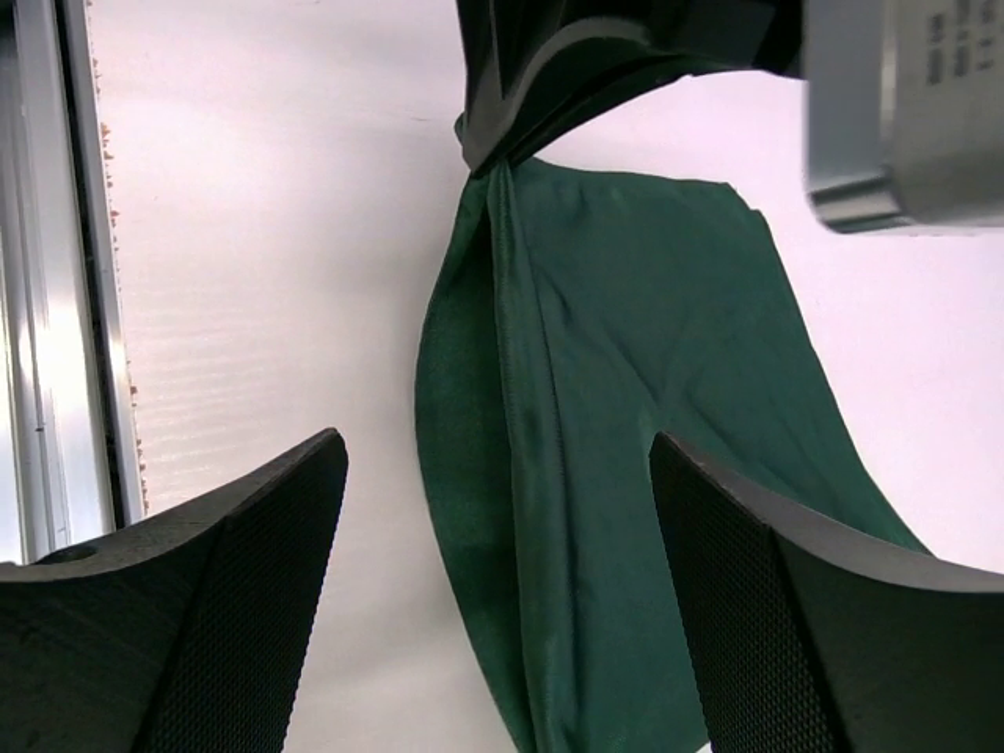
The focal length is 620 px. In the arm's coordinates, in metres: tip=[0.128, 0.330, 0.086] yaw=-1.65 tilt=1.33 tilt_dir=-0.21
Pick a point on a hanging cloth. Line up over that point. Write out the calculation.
Hanging cloth: at (596, 472)
Spot straight below the gripper: (492, 450)
Gap right in the picture: about 0.081 m
Gap up in the picture: about 0.021 m (measured in the arm's xy plane; from this camera angle, the point appears below the landing spot)
Picture right, in the arm's axes = (cos(yaw), sin(yaw)) = (cos(-1.65), sin(-1.65)) = (-0.079, -0.997)
Picture up, in the arm's axes = (-sin(yaw), cos(yaw)) = (0.997, -0.079)
Move = gap right * picture right + gap up * picture up = 0.081 * (-0.079, -0.997) + 0.021 * (0.997, -0.079) = (0.015, -0.082) m
Target = tip + move = (0.128, 0.330) + (0.015, -0.082) = (0.143, 0.248) m
Distance to move = sqrt(0.015^2 + (-0.082)^2) = 0.083 m
Lined up before the move (within 0.02 m)? 0.083 >= 0.02, so no
